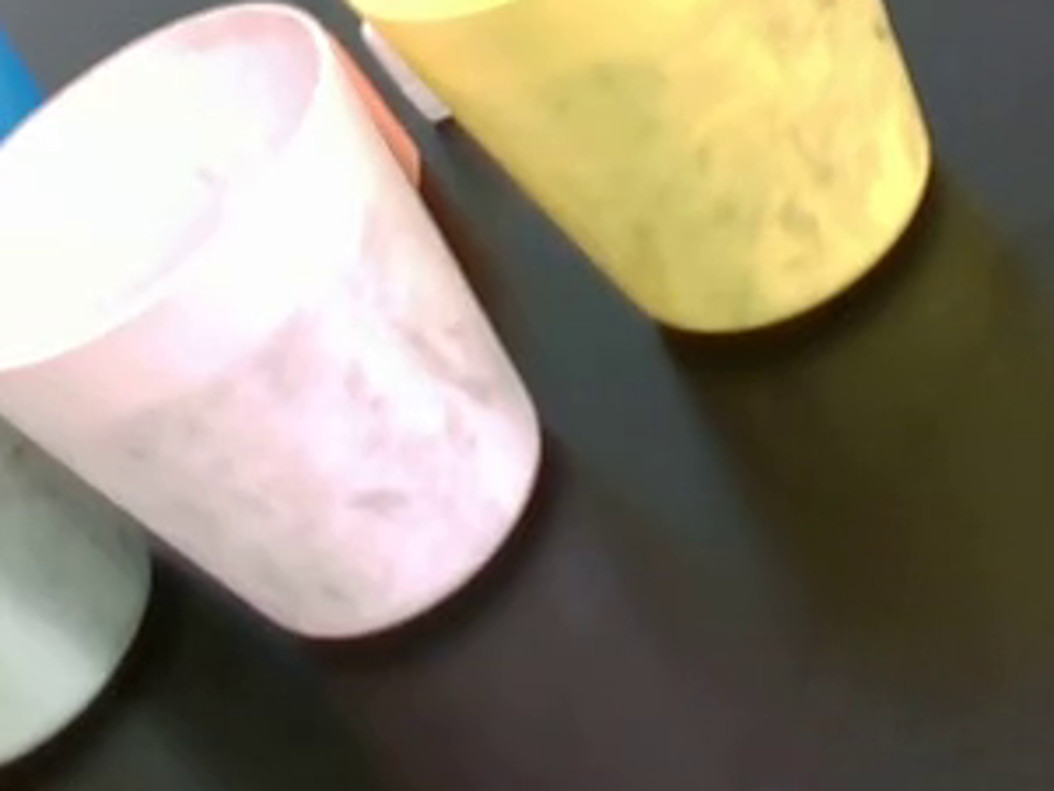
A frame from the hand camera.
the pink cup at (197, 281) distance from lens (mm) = 277
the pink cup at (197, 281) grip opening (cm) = 6
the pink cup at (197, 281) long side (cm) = 10
